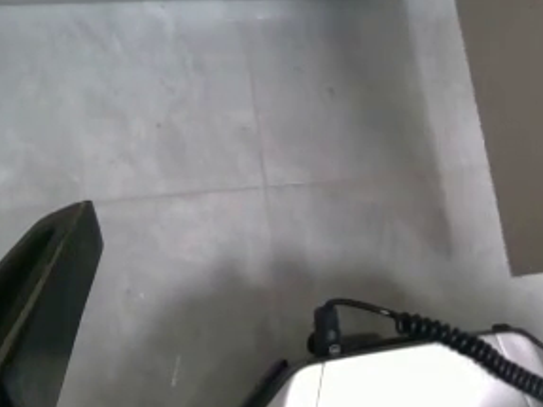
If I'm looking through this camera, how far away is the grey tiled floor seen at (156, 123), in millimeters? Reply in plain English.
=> Depth: 801 mm.
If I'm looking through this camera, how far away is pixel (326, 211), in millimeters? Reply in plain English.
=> Depth: 818 mm.
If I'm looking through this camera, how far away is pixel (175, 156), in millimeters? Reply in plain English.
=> Depth: 797 mm.
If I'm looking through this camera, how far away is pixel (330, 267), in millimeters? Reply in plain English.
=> Depth: 804 mm.
